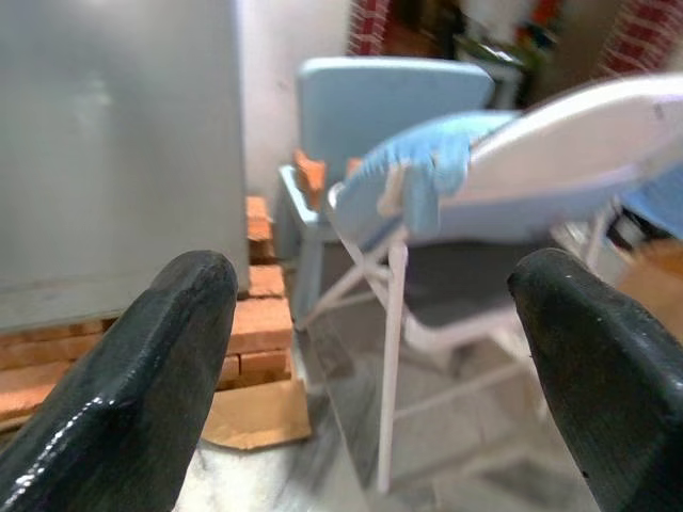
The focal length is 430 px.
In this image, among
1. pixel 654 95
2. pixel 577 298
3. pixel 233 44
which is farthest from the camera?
pixel 233 44

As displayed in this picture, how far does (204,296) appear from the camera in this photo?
81 mm

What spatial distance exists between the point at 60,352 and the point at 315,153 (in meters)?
0.645

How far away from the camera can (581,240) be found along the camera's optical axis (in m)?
0.784

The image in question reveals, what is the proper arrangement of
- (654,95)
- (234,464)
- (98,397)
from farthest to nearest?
(234,464) > (654,95) > (98,397)

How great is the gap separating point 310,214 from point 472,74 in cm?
42.7

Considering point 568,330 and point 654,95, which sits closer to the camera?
point 568,330

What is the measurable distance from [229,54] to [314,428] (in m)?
0.716

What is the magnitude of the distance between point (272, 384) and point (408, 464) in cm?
31.6

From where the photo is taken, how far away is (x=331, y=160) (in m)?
0.843

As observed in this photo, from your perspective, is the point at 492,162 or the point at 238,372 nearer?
the point at 492,162

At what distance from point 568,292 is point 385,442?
73.6cm

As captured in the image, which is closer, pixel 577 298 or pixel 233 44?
pixel 577 298

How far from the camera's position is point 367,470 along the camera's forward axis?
2.777 ft

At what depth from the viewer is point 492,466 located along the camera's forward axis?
0.877 m

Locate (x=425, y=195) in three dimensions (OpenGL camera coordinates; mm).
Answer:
(86, 57, -452)

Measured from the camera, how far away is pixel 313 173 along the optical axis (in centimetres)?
84.7

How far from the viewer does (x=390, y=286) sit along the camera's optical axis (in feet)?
1.967

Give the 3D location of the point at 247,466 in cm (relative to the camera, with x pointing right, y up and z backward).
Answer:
(-18.4, -41.7, -83.0)

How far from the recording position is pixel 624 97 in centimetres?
40.5

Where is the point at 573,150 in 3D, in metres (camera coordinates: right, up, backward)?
(0.238, 0.102, -0.444)

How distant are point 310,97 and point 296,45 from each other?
0.903 feet

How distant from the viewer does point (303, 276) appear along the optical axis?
1012 mm
